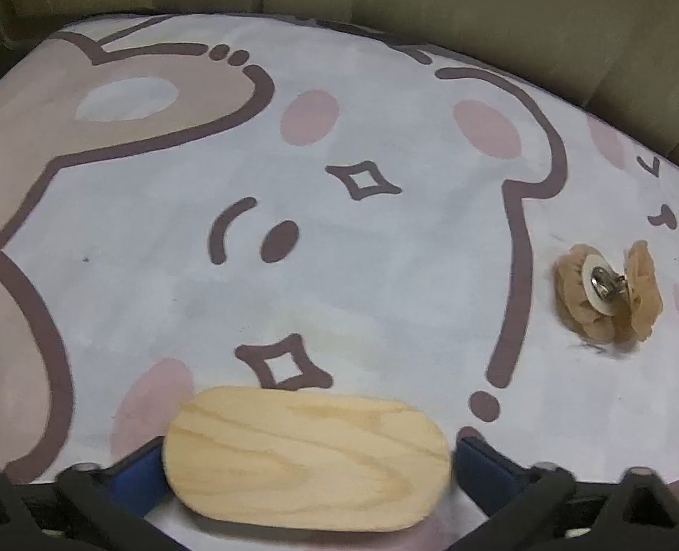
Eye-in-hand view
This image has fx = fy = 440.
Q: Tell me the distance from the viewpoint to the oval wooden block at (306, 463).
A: About 11.9 centimeters
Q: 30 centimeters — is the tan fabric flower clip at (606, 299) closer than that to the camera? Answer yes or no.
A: Yes
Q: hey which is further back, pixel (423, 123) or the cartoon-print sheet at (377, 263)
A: Pixel (423, 123)
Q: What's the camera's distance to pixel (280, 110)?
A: About 23.0 centimeters
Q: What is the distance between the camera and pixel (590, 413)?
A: About 16.7 centimeters
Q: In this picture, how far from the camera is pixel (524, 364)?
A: About 17.4 centimeters
